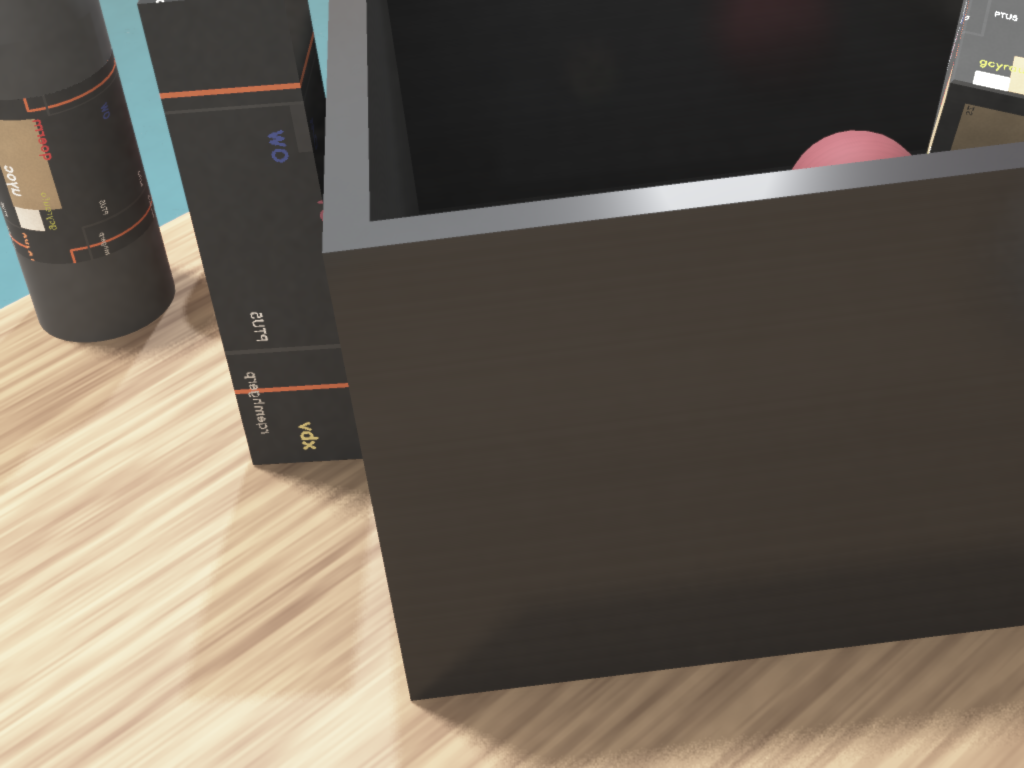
What's the distance to pixel (377, 445) from the camera position? No need to be exact. It's 18 inches away.
Depth estimate for pixel (574, 635), please. No need to be exact. It's roughly 20 inches from the lens.
What's the z-distance of pixel (819, 164) from the camera? No need to be exact. Maybe 26 inches.
the depth at pixel (575, 4)? No need to be exact. I'd estimate 27 inches.
Pixel (377, 445) is how far from pixel (575, 4)? No need to be exact. Around 12 inches, point to point.
Need depth of pixel (583, 334) from the camera. No need to be exact. About 17 inches.
